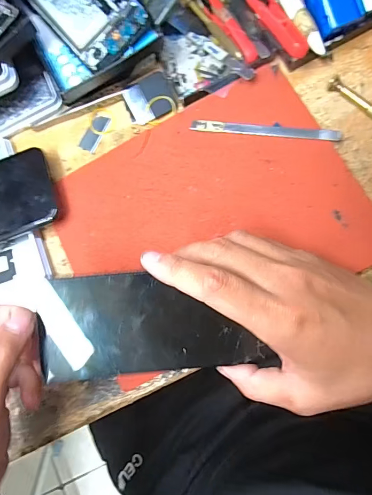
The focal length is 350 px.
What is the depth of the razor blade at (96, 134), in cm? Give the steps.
Edge pixels: (104, 116), (84, 150)
Real size parallel to the image plane ≈ 3.9 cm
Size in the image = √((104 − 84)² + (150 − 116)²) = 39 px
Distance = focal length × real size / size in the image = 350 × 3.9 / 39 = 35.0 cm
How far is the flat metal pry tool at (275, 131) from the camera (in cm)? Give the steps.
Edge pixels: (191, 124), (341, 136)
Real size parallel to the image plane ≈ 13.4 cm
Size in the image = √((341 − 191)² + (136 − 124)²) = 150 px
Distance = focal length × real size / size in the image = 350 × 13.4 / 150 = 31.3 cm
